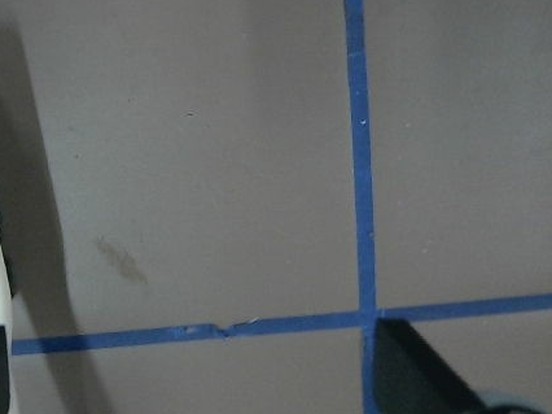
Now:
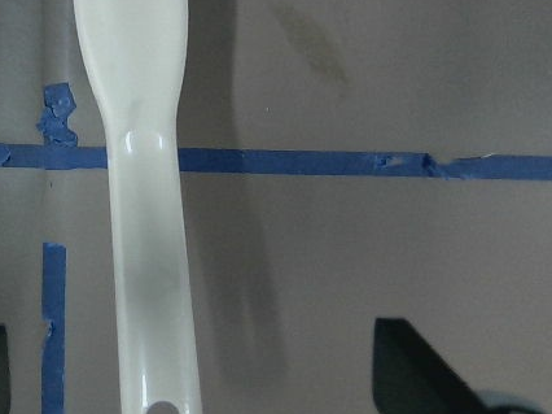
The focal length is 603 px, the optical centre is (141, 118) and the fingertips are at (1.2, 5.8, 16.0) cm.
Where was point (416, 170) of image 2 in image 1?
[206, 334]
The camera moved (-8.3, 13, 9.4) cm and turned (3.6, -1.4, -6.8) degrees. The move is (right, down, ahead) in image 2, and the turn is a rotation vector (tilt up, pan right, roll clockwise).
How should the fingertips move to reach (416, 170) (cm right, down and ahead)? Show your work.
In image 1: (206, 334)
Lens distortion: small
Without the rotation = (206, 334) rotated by (-3.6, 1.4, 6.8) degrees = (194, 386)
Shift in x = 194 - 416 = -222 px
Pixels from centre = 194 - 141 = 53 px
Depth = (focal length × move right - pixels from centre × move ahead) / shift = (603 × (-8.3) - 53 × 9.4) / (-222) = (-5004.9 - 498.2) / (-222) = -5503.1 / (-222) = 24.8 cm
Right of the camera = (x - centre x) × depth / focal length = (416 - 141) × 24.8 / 603 = 11.3 cm
Down from the camera = (y - centre y) × depth / focal length = (170 - 118) × 24.8 / 603 = 2.1 cm
From the fingertips = (right, down, depth) - fingertips = (11.3, 2.1, 24.8) - (1.2, 5.8, 16.0) = (10.1, -3.7, 8.8) cm
Between the fingers? no
